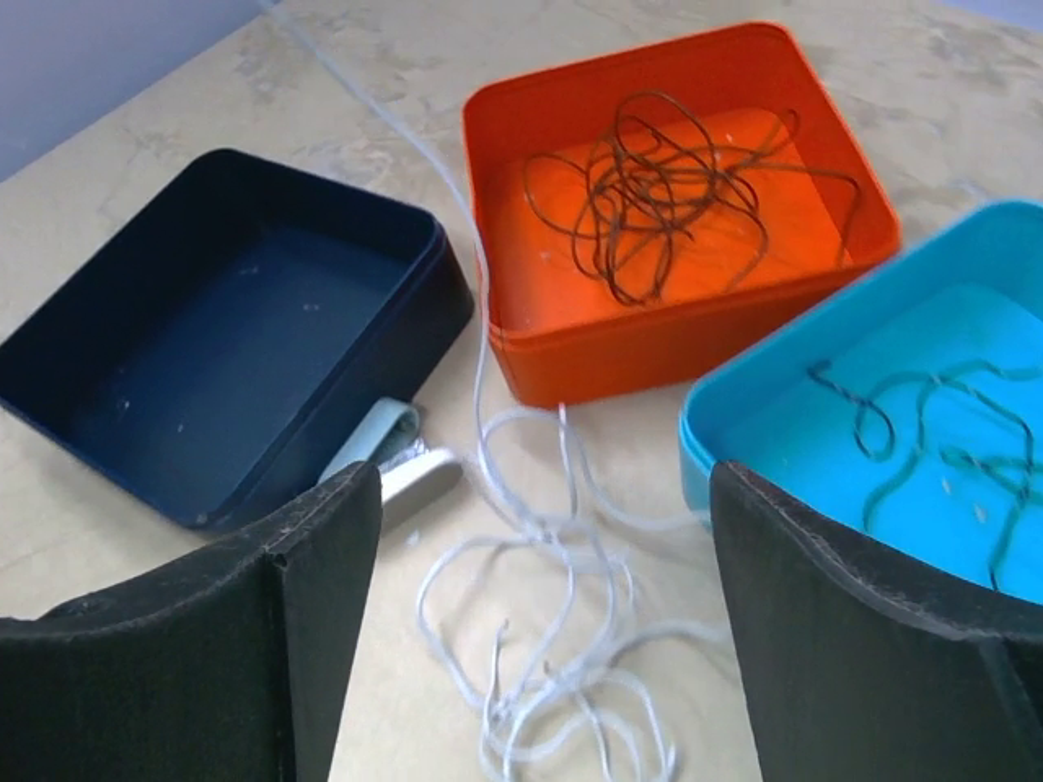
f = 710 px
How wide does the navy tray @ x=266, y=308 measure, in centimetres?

21.1 cm.

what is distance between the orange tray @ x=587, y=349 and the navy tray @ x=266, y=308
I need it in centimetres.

21.5 cm.

